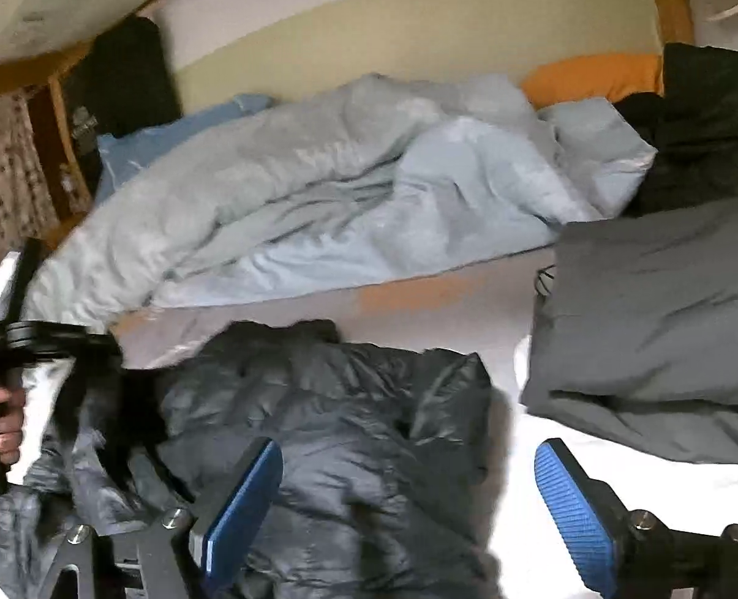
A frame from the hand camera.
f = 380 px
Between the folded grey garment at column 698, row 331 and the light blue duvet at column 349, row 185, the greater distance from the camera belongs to the light blue duvet.
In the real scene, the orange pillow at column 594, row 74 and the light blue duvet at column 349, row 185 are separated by 61.2 cm, point to point.
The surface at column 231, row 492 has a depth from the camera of 7.8 cm.
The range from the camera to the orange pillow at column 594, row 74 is 62.5 cm.
